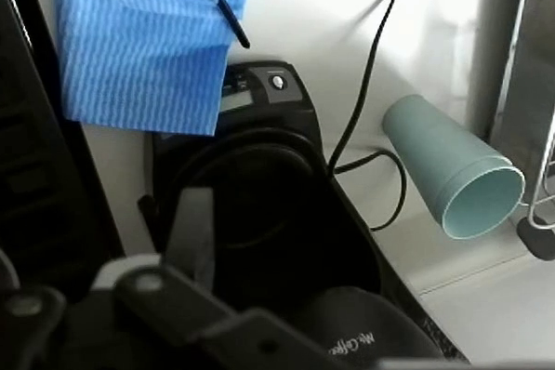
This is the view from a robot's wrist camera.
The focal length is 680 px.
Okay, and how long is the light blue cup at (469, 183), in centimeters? Maybe 16.0 centimeters.
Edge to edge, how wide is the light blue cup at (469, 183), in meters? roughly 0.073 meters
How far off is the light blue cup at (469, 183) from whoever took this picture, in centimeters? It's about 61.0 centimeters away.
